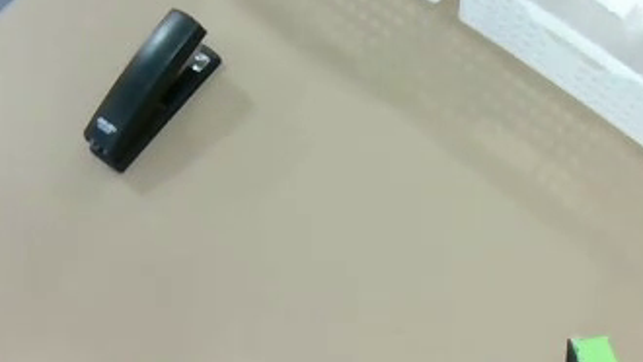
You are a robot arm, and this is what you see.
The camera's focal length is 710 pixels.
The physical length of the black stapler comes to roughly 116mm.
